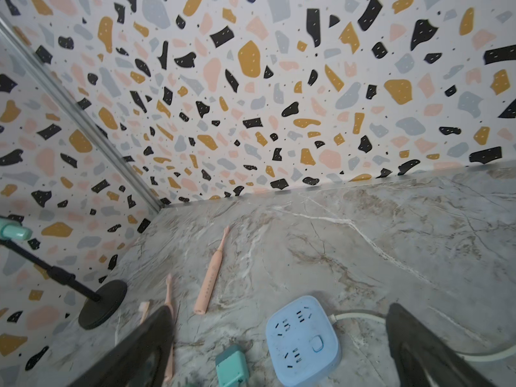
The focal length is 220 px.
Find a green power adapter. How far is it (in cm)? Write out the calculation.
Position in the image: (232, 370)
Edge pixels: (216, 368), (246, 363)
Apparent size = sqrt((246 - 216)^2 + (368 - 363)^2) = 30 px
True size ≈ 4.7 cm
Depth = focal length * true size / apparent size = 220 * 4.7 / 30 = 34.5 cm
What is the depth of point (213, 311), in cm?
43.3
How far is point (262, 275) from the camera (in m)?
0.46
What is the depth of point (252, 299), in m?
0.42
